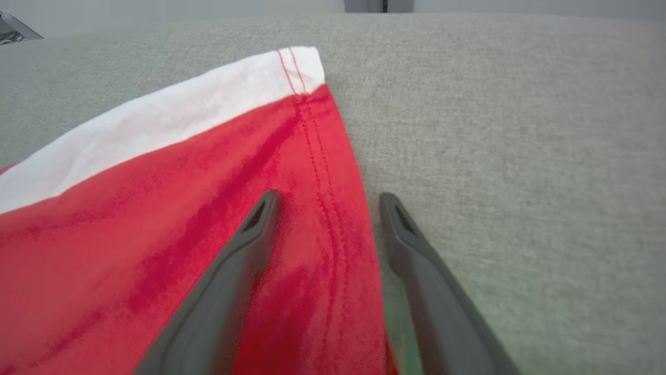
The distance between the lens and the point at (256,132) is 11.5cm.
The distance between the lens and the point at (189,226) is 10.1cm.
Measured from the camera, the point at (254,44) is 15.8cm away.
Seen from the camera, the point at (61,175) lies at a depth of 11.7cm.
